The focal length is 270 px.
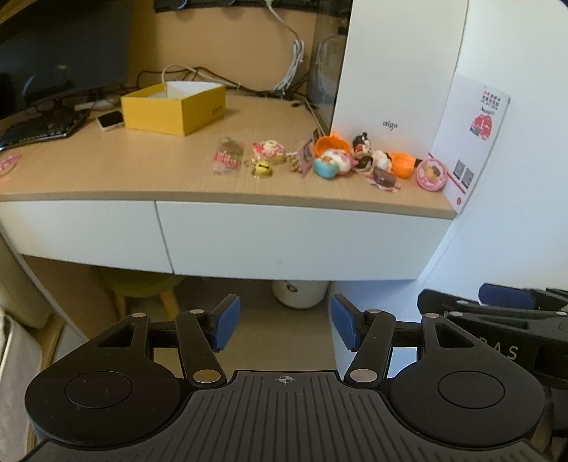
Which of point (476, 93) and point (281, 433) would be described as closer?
point (281, 433)

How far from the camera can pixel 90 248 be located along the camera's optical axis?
15.88 inches

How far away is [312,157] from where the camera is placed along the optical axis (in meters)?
0.428

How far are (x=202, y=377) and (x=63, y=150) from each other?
2.101 ft

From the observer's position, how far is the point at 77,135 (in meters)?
0.479

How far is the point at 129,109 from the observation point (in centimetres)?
46.7

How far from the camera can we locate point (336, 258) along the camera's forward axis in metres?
0.441

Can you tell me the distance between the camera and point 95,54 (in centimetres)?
47.9

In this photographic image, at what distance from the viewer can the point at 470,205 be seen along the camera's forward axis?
382mm

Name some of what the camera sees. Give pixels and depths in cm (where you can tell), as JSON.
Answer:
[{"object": "white computer case", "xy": [397, 64], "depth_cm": 35.0}, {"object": "white bin", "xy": [302, 293]}, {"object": "yellow open box", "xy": [174, 106], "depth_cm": 43.3}, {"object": "round pink tin", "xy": [431, 174], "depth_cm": 41.4}, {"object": "leaflet", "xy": [468, 139], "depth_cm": 35.6}, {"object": "keyboard", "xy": [42, 128]}]

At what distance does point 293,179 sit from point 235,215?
0.101 meters

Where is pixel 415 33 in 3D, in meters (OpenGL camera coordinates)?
(0.213, 0.335, -0.306)

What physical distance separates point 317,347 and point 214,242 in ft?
3.649

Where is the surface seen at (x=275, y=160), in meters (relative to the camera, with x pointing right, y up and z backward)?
(-0.016, 0.124, -0.418)

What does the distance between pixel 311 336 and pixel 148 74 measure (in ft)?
4.544

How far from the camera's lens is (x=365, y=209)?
385 millimetres

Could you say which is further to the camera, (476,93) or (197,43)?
(197,43)

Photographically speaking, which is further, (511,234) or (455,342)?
(511,234)
